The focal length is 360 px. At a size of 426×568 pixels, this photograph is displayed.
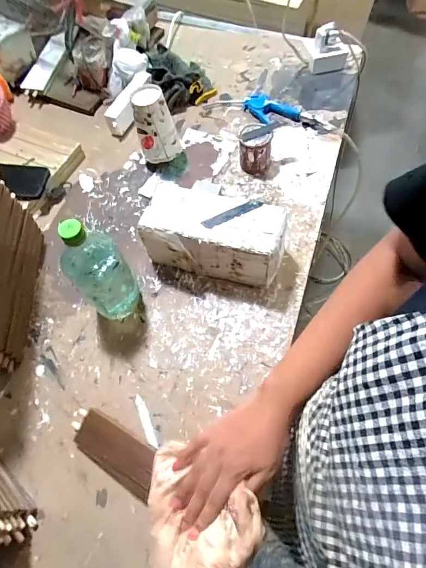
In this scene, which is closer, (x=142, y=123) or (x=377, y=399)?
(x=377, y=399)

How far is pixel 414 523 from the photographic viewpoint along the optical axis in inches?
8.17

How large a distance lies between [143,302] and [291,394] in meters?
0.315

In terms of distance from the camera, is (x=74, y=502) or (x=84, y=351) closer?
(x=74, y=502)

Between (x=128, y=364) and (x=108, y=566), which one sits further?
(x=128, y=364)

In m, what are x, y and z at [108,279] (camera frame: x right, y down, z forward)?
(-0.147, -0.007, 0.511)

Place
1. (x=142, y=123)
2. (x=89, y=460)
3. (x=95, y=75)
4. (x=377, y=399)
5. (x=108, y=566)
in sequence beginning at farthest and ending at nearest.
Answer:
1. (x=95, y=75)
2. (x=142, y=123)
3. (x=89, y=460)
4. (x=108, y=566)
5. (x=377, y=399)

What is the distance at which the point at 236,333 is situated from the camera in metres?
0.587

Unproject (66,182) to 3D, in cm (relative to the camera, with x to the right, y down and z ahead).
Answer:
(-31.9, -22.0, 78.9)

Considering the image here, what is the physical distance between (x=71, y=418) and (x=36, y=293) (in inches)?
9.59

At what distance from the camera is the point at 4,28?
914 mm

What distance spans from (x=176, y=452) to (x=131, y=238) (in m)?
0.403

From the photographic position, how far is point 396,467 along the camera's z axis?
0.733ft

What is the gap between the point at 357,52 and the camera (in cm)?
93.9

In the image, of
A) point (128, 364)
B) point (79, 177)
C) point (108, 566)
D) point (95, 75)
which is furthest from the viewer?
point (95, 75)

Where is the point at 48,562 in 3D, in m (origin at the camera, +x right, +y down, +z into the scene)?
(-0.205, 0.347, 0.453)

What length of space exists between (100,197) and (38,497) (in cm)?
54.8

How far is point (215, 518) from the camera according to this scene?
0.390m

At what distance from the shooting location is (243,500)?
374 millimetres

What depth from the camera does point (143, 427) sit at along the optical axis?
0.524 meters

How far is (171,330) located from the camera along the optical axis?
0.600 metres

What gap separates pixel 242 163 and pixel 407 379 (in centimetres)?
63.1

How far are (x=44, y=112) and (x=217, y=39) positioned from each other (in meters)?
0.555
